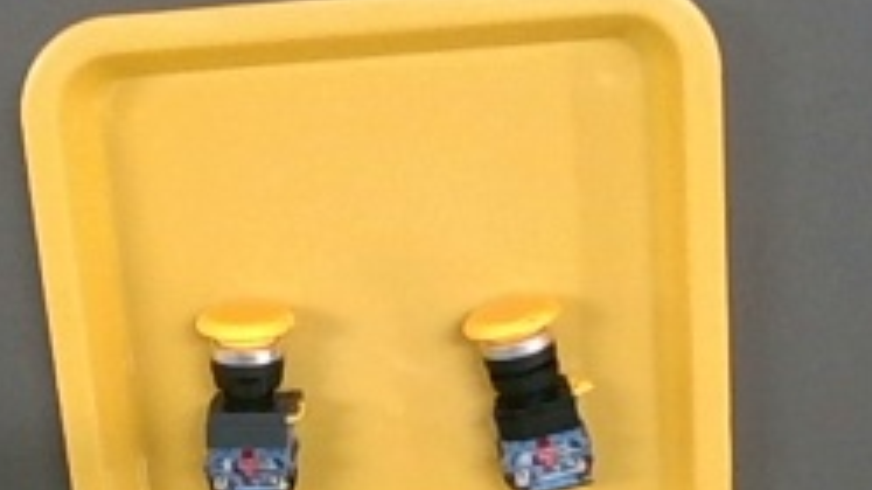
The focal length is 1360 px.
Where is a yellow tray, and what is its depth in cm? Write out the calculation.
Location: (376, 159)
Edges: (63, 414), (727, 375)
Apparent span = √((727 - 63)² + (414 - 375)²) = 665 px
True span ≈ 26.5 cm
Distance from the camera = focal length × true span / apparent span = 1360 × 26.5 / 665 = 54.2 cm
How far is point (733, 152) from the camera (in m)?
0.541
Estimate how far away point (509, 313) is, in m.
0.536
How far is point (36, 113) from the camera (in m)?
0.514
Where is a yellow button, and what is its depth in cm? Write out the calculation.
Location: (246, 323)
Edges: (197, 323), (292, 323)
Apparent span = 292 - 197 = 95 px
True span ≈ 3.8 cm
Distance from the camera = focal length × true span / apparent span = 1360 × 3.8 / 95 = 54.4 cm
